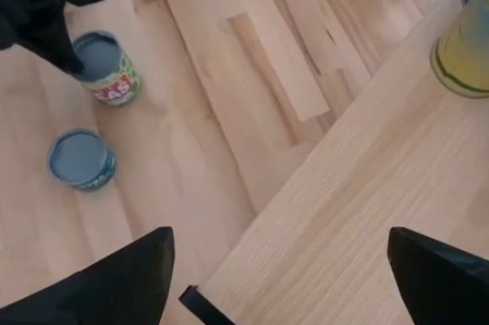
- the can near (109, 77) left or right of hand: left
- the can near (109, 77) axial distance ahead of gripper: 30 cm
